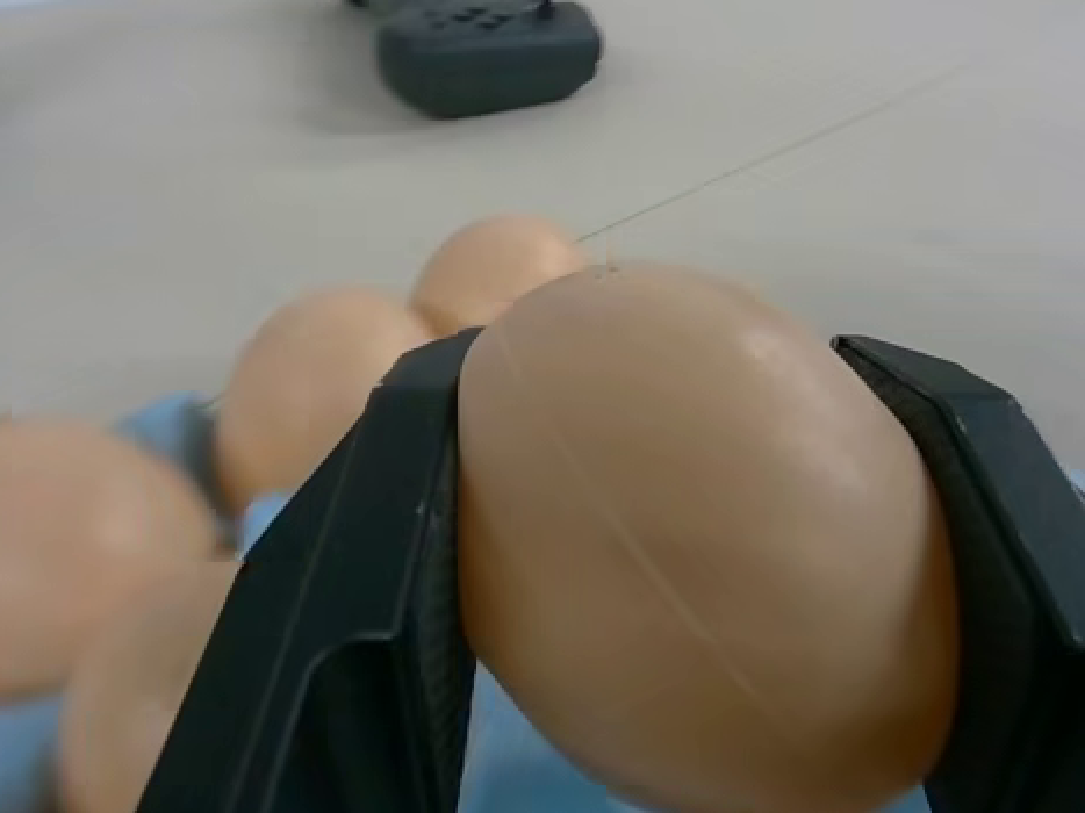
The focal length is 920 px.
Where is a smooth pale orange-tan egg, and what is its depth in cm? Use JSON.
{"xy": [712, 602], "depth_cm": 6.4}
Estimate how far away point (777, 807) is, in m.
0.065
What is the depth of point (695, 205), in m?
0.324
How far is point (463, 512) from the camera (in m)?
0.073
